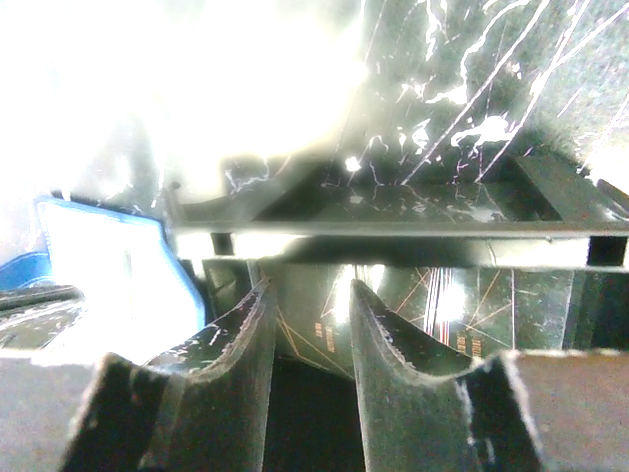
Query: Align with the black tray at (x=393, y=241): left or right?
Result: Right
